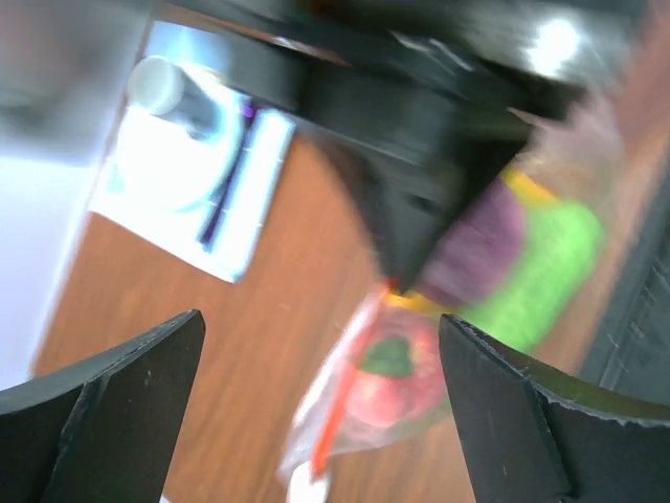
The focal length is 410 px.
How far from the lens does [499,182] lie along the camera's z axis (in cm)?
15.0

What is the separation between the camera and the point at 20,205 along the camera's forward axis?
57.9 centimetres

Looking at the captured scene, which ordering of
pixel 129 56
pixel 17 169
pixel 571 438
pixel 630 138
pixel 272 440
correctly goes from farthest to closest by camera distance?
pixel 129 56
pixel 17 169
pixel 272 440
pixel 630 138
pixel 571 438

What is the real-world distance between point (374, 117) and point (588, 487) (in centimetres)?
7.1

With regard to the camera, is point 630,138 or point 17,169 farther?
point 17,169

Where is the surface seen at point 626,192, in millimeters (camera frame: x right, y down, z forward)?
(252, -55, 357)

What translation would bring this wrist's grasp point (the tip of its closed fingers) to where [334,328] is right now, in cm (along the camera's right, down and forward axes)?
(0.0, 5.7, 30.5)

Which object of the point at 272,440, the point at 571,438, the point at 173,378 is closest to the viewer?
the point at 571,438

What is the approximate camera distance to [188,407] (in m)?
0.52

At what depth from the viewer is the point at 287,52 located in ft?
0.26

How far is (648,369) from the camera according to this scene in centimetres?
33.5

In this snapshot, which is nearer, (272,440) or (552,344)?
(552,344)

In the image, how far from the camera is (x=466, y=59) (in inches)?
2.58

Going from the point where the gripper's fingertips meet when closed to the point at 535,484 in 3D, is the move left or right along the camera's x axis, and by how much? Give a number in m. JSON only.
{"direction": "right", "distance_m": 0.045}

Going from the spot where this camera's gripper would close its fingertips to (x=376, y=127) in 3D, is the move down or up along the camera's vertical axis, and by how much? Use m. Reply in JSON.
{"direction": "up", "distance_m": 0.049}

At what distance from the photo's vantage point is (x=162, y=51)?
611 millimetres

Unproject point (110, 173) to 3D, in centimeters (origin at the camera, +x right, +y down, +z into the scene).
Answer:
(-36.2, -12.7, 63.3)

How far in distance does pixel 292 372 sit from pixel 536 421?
1.363 feet

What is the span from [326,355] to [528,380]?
38.1 cm

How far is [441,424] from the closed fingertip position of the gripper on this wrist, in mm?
304

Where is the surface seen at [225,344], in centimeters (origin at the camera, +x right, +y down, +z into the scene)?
(-14.6, 11.2, 51.1)

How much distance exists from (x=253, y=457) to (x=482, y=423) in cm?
44.1

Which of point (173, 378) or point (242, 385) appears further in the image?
point (242, 385)

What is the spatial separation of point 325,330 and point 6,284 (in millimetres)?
502

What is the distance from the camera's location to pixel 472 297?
0.21m

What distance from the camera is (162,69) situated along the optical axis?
0.48 m

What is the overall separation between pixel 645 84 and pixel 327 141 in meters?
0.40
